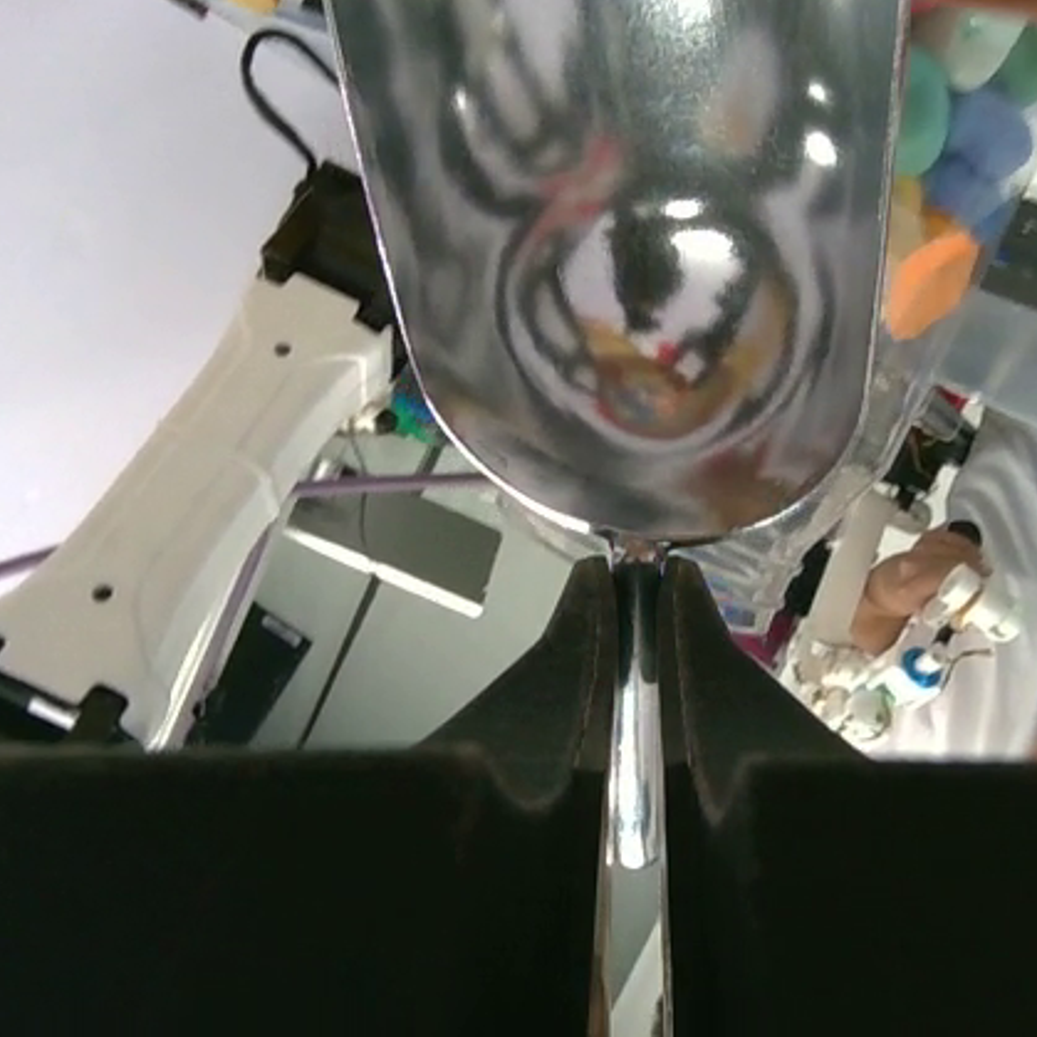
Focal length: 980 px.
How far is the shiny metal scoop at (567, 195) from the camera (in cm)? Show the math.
Real size ~ 5.6 cm
Edges: (370, 195), (887, 195)
Size in pixels = 887 - 370 = 517 px
Depth = focal length * real size / size in pixels = 980 * 5.6 / 517 = 10.6 cm
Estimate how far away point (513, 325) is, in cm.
11.5
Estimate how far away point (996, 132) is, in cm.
16.5
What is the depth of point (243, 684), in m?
0.953
